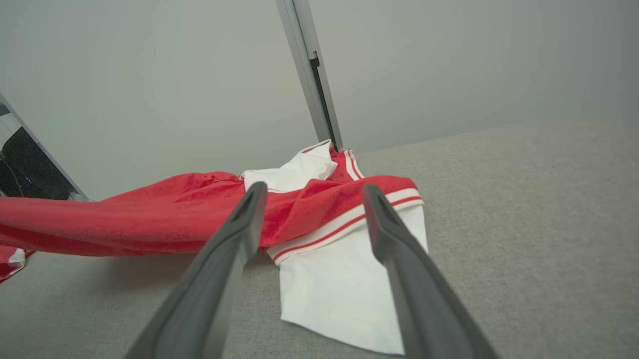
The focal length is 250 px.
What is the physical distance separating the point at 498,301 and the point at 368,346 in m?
0.089

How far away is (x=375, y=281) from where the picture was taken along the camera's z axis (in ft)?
0.606

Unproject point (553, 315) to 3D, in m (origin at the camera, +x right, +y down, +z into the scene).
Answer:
(0.142, 0.084, 0.139)

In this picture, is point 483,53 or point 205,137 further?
point 205,137

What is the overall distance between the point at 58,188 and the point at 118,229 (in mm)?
1823

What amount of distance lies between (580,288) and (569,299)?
0.012 m

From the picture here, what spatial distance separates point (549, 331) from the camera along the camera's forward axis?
0.439 feet

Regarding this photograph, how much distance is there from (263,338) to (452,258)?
0.503ft

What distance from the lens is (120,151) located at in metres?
0.814

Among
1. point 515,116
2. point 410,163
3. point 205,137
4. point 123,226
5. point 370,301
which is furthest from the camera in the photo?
point 205,137

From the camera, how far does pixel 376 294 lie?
176 mm

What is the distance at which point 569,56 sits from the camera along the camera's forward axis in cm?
49.7

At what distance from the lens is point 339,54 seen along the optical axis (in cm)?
56.7

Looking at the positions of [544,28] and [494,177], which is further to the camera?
[544,28]

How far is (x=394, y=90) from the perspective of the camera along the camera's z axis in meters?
0.593

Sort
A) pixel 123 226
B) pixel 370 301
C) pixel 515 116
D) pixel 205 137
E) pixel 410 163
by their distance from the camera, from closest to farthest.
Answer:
pixel 370 301
pixel 123 226
pixel 410 163
pixel 515 116
pixel 205 137

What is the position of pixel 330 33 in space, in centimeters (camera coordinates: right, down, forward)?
(2.6, -32.4, 54.6)

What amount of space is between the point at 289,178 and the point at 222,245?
0.247 meters

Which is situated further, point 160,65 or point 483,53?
point 160,65

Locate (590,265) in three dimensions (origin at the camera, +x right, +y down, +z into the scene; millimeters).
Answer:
(185, 60, 156)

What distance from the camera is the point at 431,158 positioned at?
0.319m

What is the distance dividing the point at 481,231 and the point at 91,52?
96.4cm

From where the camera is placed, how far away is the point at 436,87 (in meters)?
0.574
